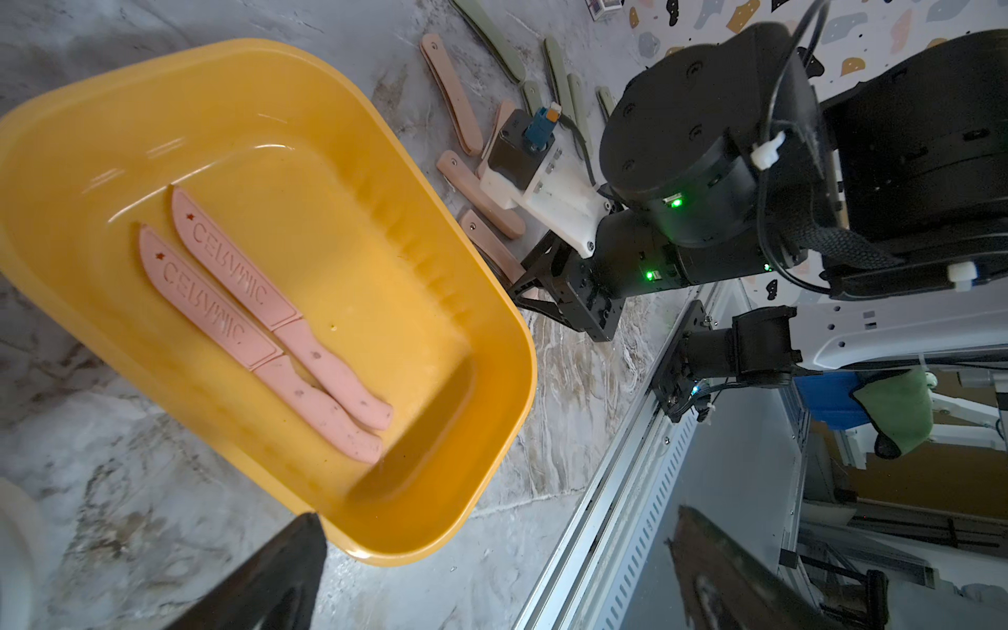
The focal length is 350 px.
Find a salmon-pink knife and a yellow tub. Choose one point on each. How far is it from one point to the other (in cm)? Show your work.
Salmon-pink knife: at (208, 243), depth ≈ 19.2 cm
Yellow tub: at (239, 119), depth ≈ 19.4 cm
Difference across the image ≈ 6.6 cm
Depth difference = 19.4 − 19.2 = 0.2 cm
Straight-line distance = √(difference across the image² + depth difference²) = √(6.6² + 0.2²) = 6.6 cm
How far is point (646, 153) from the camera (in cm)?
15.4
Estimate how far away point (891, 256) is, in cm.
15.1
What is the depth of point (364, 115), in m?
0.201
